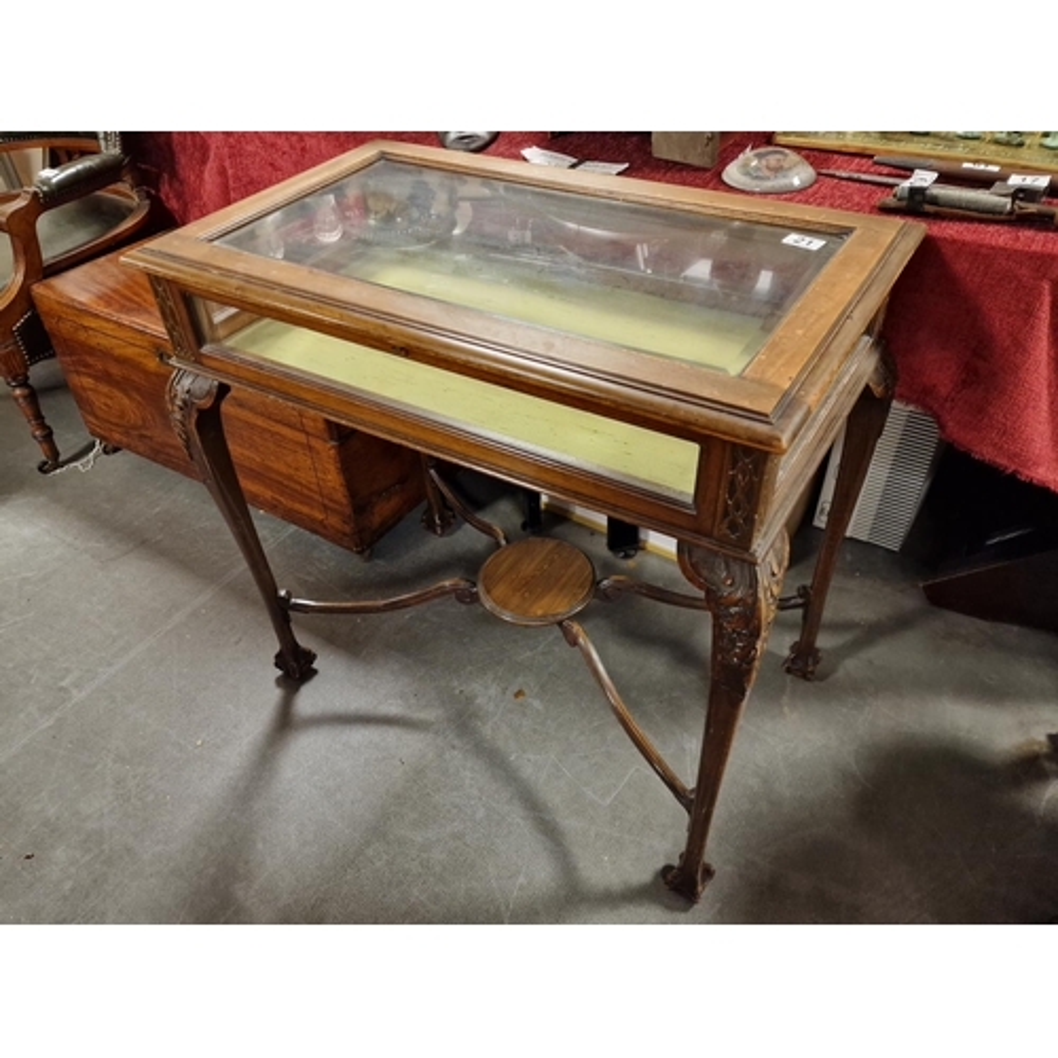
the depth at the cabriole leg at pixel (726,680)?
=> It's roughly 134.8cm from the lens.
